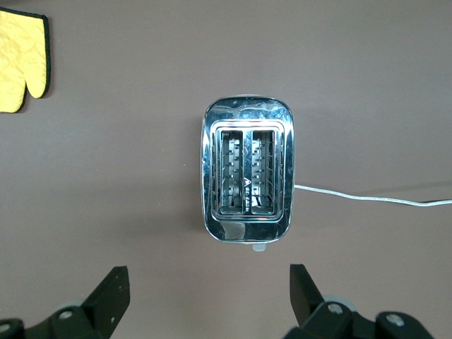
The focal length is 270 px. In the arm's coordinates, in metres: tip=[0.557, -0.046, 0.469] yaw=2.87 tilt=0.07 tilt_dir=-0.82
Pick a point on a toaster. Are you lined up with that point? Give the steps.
Toaster: pixel (248, 179)
Spot straight below the gripper: (230, 190)
Error right in the image: about 0.032 m
Error up in the image: about 0.021 m
Image right, in the arm's axes = (cos(yaw), sin(yaw)) = (cos(2.87), sin(2.87)) = (-0.963, 0.268)
Image up, in the arm's axes = (-sin(yaw), cos(yaw)) = (-0.268, -0.963)
Move = error right * image right + error up * image up = 0.032 * (-0.963, 0.268) + 0.021 * (-0.268, -0.963) = (-0.036, -0.012) m
Target = tip + move = (0.557, -0.046) + (-0.036, -0.012) = (0.521, -0.058) m
Length of the move = sqrt((-0.036)^2 + (-0.012)^2) = 0.038 m
Lined up (within 0.02 m)? 0.038 >= 0.02, so no
